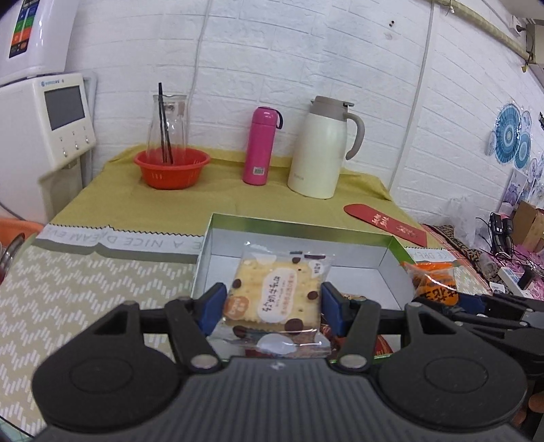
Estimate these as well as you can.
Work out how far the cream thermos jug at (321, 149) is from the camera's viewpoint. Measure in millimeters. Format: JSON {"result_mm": 600}
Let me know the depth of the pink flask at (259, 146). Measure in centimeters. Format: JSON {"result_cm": 60.7}
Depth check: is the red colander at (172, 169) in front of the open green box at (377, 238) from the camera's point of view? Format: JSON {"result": false}
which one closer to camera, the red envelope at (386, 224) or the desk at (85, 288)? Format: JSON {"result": "desk"}
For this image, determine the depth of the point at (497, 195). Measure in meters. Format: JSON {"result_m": 0.970}
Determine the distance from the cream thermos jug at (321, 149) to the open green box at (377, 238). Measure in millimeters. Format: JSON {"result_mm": 311}
